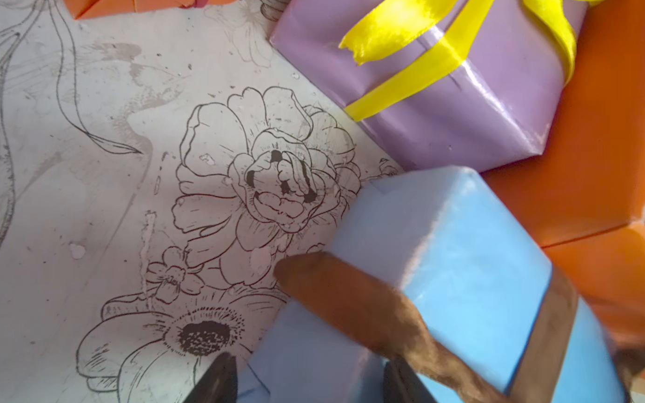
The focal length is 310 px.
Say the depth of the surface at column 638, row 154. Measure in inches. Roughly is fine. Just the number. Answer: 5
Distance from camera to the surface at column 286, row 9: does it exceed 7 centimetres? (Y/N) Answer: Y
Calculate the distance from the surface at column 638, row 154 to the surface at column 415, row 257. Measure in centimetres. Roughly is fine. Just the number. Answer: 11
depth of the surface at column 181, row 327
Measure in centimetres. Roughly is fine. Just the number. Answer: 14
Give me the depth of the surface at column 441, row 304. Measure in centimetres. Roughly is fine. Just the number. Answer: 10
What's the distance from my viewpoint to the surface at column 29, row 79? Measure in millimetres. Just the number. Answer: 130
